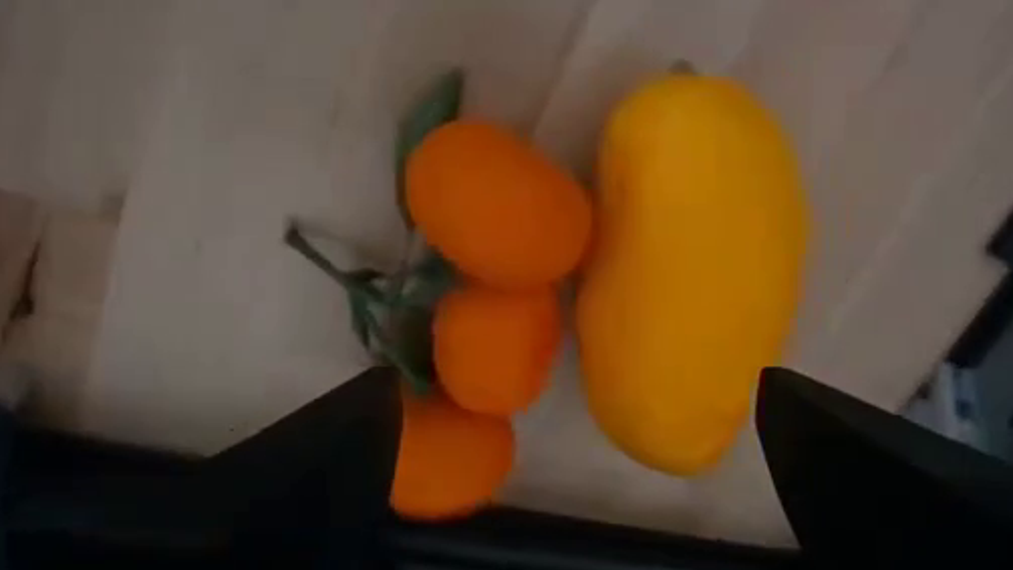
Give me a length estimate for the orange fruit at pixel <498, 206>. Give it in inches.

I'd guess 1.8 inches.

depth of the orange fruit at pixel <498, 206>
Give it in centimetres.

Its depth is about 15.0 centimetres.

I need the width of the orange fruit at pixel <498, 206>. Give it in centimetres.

It measures about 3.3 centimetres.

